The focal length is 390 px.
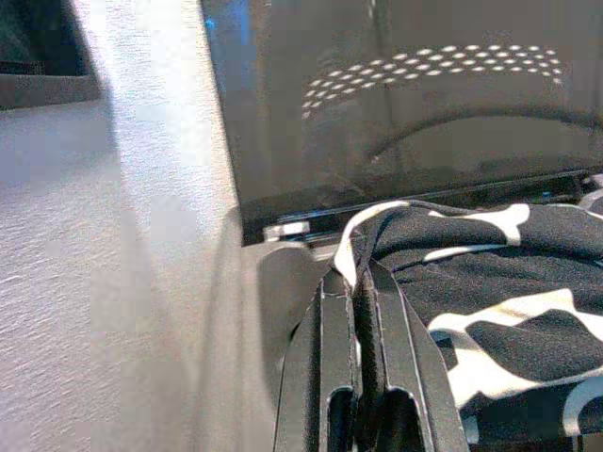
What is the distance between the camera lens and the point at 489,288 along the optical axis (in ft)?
0.336

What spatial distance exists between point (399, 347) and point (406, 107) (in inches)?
14.03

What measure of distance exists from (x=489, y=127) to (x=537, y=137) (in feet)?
0.197

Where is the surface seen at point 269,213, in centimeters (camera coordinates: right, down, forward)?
(-3.5, -1.2, 38.7)

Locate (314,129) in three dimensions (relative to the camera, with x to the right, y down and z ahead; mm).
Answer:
(10, -94, 377)

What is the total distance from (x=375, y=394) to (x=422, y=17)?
381 millimetres

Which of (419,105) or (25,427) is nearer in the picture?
(25,427)

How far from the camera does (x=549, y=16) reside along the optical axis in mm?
372

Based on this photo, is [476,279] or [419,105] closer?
[476,279]

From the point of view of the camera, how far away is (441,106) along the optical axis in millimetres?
392

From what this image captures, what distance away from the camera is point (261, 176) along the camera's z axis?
380 mm

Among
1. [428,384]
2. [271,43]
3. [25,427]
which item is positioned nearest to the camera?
[428,384]

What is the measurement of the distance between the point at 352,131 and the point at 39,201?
28.6cm

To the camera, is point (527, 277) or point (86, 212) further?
point (86, 212)

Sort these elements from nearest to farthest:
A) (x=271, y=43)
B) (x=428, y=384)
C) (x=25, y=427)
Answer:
(x=428, y=384) → (x=25, y=427) → (x=271, y=43)

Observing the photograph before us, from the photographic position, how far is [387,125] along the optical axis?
15.30 inches

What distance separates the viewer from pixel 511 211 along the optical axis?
117 mm

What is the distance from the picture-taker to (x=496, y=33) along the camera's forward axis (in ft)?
1.223

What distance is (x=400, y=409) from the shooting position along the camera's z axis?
0.066m

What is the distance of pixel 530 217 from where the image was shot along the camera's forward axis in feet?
0.371

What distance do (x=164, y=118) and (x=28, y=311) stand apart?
257 mm

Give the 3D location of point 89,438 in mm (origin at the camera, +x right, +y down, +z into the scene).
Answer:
(-178, 177, 315)

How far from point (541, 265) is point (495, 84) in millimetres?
350
